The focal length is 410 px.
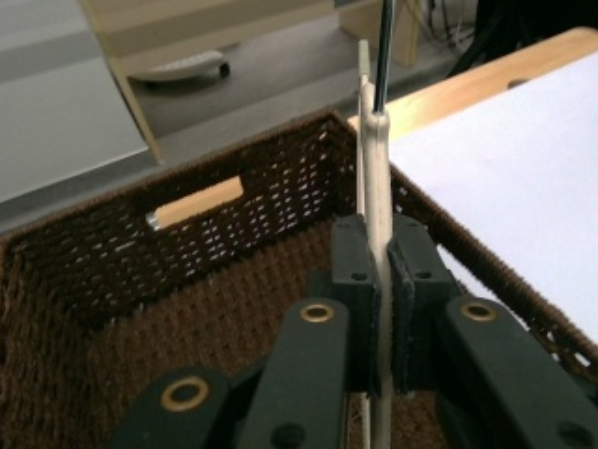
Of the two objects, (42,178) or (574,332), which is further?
(42,178)

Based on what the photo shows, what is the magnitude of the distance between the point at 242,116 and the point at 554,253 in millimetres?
1439

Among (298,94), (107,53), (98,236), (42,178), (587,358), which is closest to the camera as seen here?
(587,358)

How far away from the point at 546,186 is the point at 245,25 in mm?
1242

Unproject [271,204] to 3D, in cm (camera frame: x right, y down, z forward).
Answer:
(-2.4, -1.8, 37.3)

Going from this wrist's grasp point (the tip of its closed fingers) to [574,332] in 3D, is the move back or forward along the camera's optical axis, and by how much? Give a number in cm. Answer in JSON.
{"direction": "forward", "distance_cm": 7.3}

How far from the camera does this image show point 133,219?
0.316 meters

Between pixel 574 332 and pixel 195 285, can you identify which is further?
pixel 195 285

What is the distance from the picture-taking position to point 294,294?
1.156 feet

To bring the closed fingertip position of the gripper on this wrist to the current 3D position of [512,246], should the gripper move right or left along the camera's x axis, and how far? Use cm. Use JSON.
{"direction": "right", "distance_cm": 18.4}

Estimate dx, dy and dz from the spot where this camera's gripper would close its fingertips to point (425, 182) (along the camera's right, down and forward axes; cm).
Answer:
(12.1, -5.4, 32.7)

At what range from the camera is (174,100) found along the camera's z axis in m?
1.780

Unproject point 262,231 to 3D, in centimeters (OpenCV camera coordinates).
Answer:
(-3.3, 0.6, 38.6)

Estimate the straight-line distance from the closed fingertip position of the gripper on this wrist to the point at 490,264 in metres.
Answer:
0.141

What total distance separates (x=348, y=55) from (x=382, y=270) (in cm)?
199.7

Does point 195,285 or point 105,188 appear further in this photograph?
point 105,188

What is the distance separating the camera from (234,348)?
12.91 inches

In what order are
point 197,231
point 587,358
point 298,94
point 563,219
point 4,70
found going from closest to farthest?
point 587,358 < point 197,231 < point 563,219 < point 4,70 < point 298,94

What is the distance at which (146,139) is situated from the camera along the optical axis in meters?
1.430

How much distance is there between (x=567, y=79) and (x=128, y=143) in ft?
4.224

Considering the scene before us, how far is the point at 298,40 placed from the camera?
206.3 centimetres

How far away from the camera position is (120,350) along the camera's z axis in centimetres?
33.9

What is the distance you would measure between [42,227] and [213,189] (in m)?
0.209

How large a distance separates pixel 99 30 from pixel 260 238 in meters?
1.132

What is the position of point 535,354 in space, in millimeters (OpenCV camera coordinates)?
(36, 20, 59)

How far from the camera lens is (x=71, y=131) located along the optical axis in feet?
4.279

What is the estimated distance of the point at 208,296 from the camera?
0.364m
